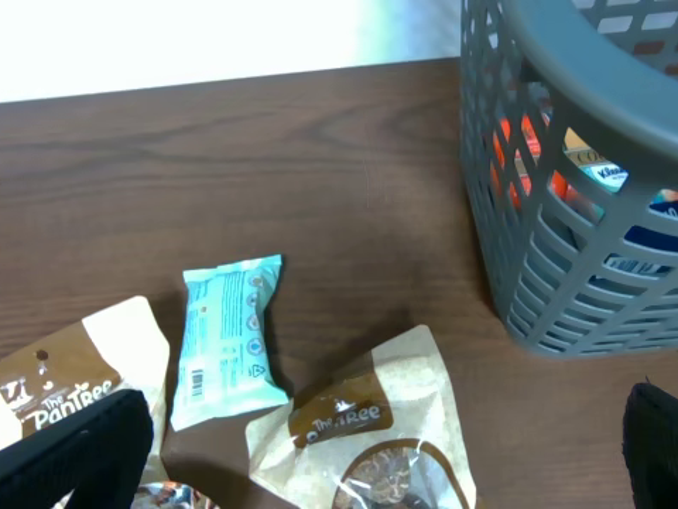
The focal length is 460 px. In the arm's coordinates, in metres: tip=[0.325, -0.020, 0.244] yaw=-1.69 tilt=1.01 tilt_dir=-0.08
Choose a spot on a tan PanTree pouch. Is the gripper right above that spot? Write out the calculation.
Tan PanTree pouch: at (358, 447)
Where the gripper would land: (381, 496)
Offset right in the picture ≈ -0.015 m
Offset up in the picture ≈ 0.027 m
Picture right, in the arm's axes = (cos(yaw), sin(yaw)) = (cos(-1.69), sin(-1.69)) = (-0.119, -0.993)
Picture up, in the arm's axes = (-sin(yaw), cos(yaw)) = (0.993, -0.119)
Move = offset right × picture right + offset up × picture up = -0.015 × (-0.119, -0.993) + 0.027 × (0.993, -0.119) = (0.029, 0.012) m
New position = tip + move = (0.325, -0.020) + (0.029, 0.012) = (0.354, -0.008) m
Length of the move = √(0.029² + 0.012²) = 0.031 m
Lined up (within 0.02 m)? 0.031 ≥ 0.02, so no
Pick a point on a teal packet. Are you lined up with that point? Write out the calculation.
Teal packet: at (226, 386)
Where the gripper would land: (381, 496)
Offset right in the picture ≈ -0.111 m
Offset up in the picture ≈ 0.070 m
Picture right, in the arm's axes = (cos(yaw), sin(yaw)) = (cos(-1.69), sin(-1.69)) = (-0.119, -0.993)
Picture up, in the arm's axes = (-sin(yaw), cos(yaw)) = (0.993, -0.119)
Move = offset right × picture right + offset up × picture up = -0.111 × (-0.119, -0.993) + 0.070 × (0.993, -0.119) = (0.083, 0.102) m
New position = tip + move = (0.325, -0.020) + (0.083, 0.102) = (0.408, 0.082) m
Length of the move = √(0.083² + 0.102²) = 0.132 m
Lined up (within 0.02 m)? 0.132 ≥ 0.02, so no
